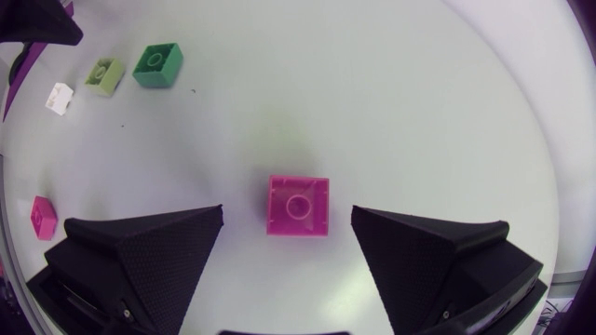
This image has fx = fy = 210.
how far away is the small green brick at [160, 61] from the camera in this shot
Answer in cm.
12.8
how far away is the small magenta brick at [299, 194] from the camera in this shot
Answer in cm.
11.3
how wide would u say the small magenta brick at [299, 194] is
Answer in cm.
3.1
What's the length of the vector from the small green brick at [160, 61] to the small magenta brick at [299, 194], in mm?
140
